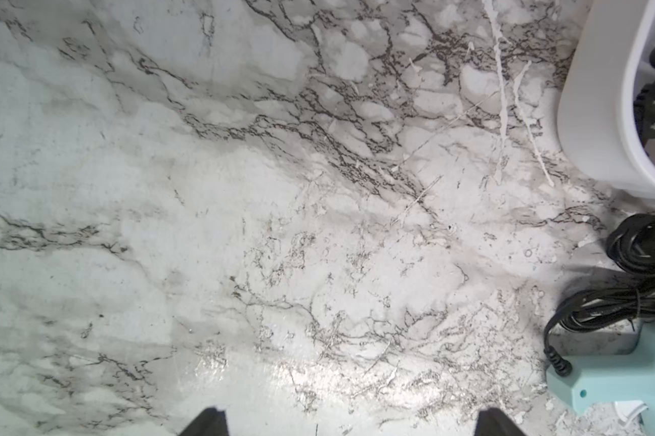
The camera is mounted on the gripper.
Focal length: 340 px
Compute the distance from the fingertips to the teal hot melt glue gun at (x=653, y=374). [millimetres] 249 mm.
